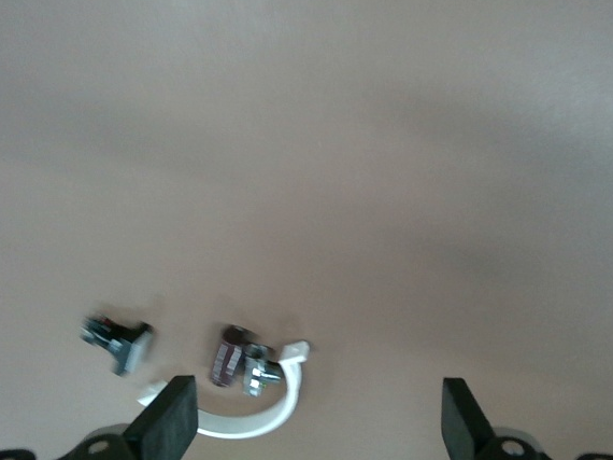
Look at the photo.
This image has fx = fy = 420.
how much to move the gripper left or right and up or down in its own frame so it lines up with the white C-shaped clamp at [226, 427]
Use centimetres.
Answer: 12.8 centimetres to the left, then 17.9 centimetres down
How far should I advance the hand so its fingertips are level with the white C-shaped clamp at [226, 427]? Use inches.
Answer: around 11.9 inches
